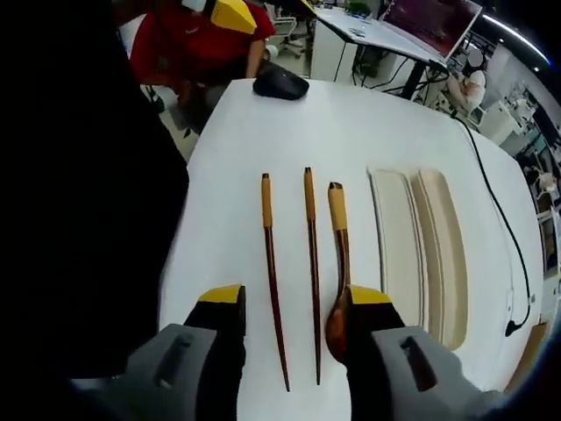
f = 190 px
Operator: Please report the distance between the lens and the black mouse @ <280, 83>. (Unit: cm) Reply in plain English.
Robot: The camera is 26.4cm from the black mouse @ <280, 83>.
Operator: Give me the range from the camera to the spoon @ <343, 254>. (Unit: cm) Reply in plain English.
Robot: Around 16.7cm.
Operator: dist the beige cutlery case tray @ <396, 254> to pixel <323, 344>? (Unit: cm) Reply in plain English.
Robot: About 11.8cm apart.
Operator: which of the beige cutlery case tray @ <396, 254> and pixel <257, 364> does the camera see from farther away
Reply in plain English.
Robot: That would be the beige cutlery case tray @ <396, 254>.
